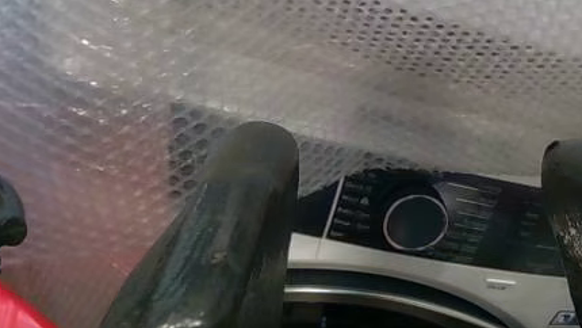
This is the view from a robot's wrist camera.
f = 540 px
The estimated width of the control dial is 4.8 centimetres.
